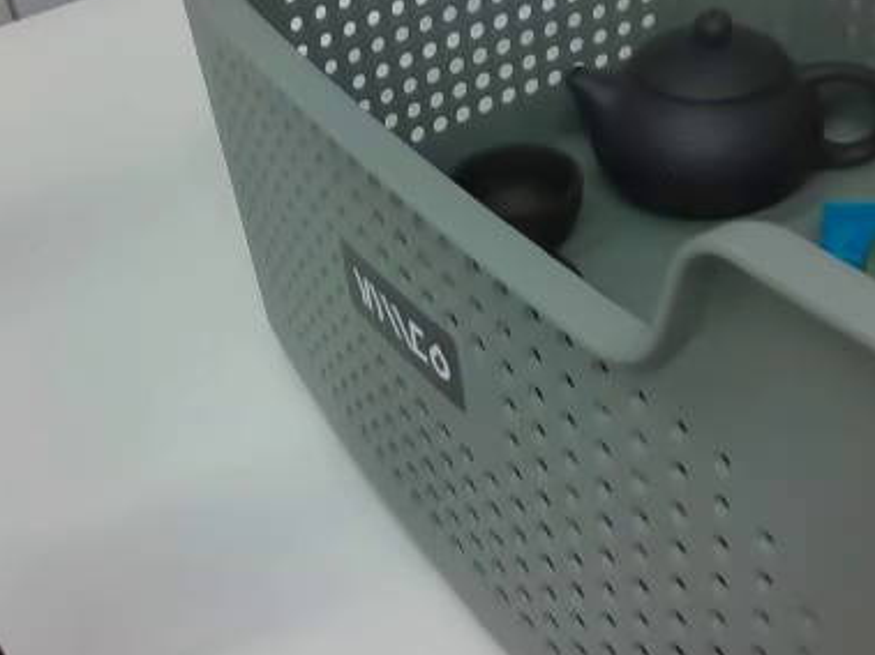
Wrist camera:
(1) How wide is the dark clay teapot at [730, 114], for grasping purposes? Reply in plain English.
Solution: The span of the dark clay teapot at [730, 114] from edge to edge is 9.1 centimetres.
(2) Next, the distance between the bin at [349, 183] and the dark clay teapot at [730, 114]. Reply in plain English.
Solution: The 3D distance between the bin at [349, 183] and the dark clay teapot at [730, 114] comes to 21.2 centimetres.
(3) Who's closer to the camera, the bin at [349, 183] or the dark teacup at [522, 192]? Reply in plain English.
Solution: Of the two, the bin at [349, 183] and the dark teacup at [522, 192], the one nearest the camera is the bin.
